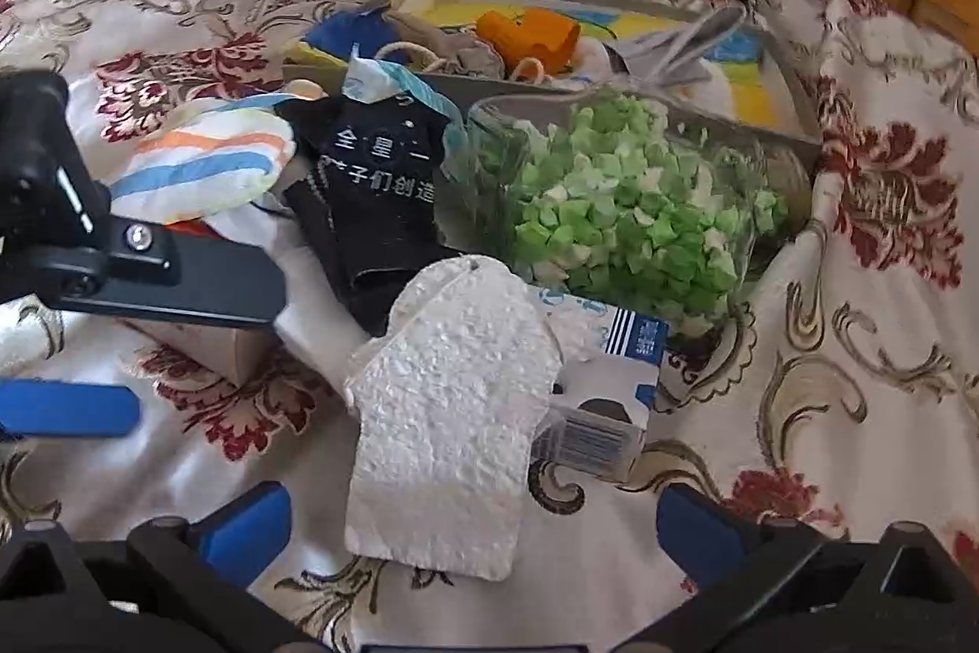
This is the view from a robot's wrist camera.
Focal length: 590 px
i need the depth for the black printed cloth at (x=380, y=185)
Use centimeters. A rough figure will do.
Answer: Roughly 24 centimeters.
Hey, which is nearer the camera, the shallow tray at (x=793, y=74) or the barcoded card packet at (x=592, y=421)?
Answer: The barcoded card packet.
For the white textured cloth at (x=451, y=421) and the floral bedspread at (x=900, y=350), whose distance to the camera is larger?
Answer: The floral bedspread.
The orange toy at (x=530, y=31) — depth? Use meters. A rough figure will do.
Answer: Roughly 0.36 meters.
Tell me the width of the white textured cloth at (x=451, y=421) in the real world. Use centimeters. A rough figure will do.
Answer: Roughly 6 centimeters.
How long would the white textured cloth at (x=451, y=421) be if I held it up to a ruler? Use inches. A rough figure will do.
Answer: Roughly 4 inches.
